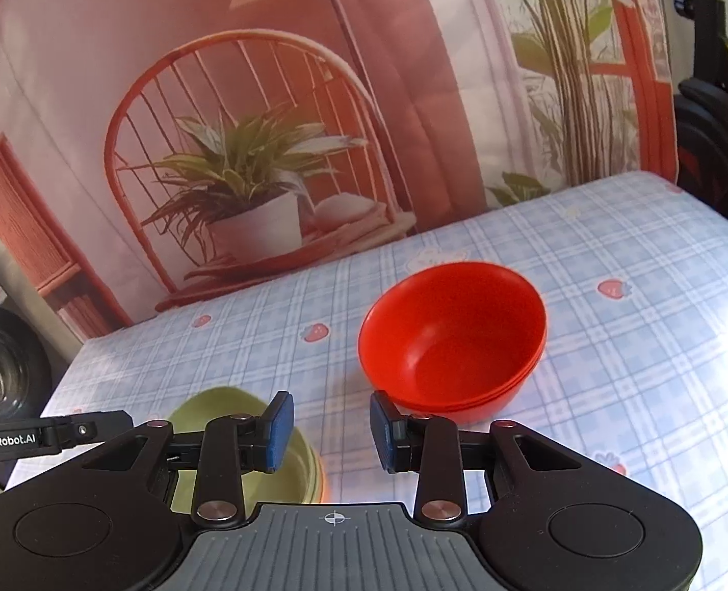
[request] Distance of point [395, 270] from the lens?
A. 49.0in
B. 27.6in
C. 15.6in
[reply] C.
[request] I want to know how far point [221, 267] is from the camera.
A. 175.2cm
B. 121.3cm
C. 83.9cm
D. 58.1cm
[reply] D.
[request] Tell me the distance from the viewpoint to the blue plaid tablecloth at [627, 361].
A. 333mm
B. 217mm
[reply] B.
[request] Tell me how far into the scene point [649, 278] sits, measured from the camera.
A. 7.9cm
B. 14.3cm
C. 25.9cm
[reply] C.
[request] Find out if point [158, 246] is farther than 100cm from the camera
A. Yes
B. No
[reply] B.
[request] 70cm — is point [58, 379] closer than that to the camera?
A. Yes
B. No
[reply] B.
